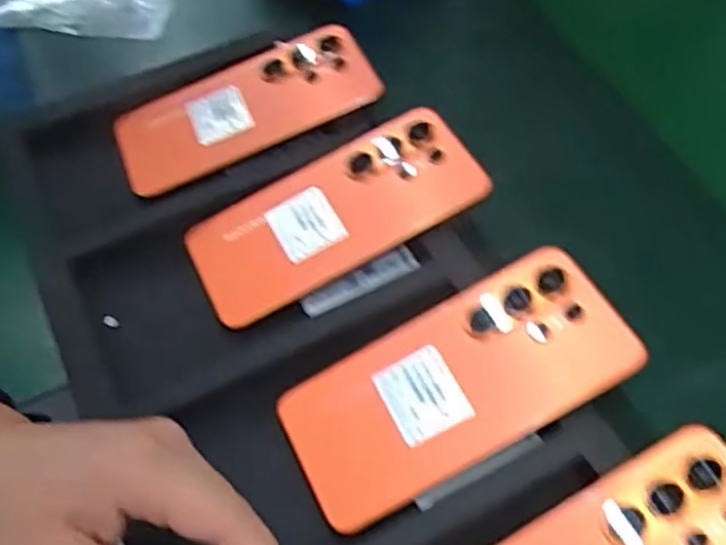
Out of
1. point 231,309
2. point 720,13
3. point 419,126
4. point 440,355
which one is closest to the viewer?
point 440,355

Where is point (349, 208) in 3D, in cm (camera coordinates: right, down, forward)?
(-0.8, -3.7, 41.6)

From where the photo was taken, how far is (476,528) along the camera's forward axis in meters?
0.311

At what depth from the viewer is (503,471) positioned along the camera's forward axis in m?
0.324

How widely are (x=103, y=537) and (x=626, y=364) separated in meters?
0.235

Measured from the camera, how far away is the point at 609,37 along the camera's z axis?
46.09 inches

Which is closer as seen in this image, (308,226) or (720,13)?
(308,226)

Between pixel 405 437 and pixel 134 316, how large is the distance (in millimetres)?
173

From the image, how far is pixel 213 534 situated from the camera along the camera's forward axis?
23.6 cm

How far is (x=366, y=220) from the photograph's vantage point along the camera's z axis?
0.408 meters

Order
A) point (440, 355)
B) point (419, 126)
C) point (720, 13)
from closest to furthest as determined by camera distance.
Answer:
point (440, 355) → point (419, 126) → point (720, 13)

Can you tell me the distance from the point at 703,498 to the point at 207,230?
292 millimetres

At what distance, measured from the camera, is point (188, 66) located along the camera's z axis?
0.511 metres

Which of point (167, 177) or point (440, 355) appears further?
point (167, 177)

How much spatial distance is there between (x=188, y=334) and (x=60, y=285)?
0.081 metres

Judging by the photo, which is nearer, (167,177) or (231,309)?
(231,309)

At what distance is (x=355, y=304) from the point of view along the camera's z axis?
379mm

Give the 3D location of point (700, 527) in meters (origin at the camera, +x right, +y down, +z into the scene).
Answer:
(0.141, 0.106, 0.292)

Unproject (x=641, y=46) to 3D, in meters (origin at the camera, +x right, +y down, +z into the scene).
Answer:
(0.466, -0.378, 1.192)

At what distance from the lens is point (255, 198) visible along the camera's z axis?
426mm

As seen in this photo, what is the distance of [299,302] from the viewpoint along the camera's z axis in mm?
393

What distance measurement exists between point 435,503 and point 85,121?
13.79 inches

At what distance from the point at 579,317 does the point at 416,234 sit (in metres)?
0.101
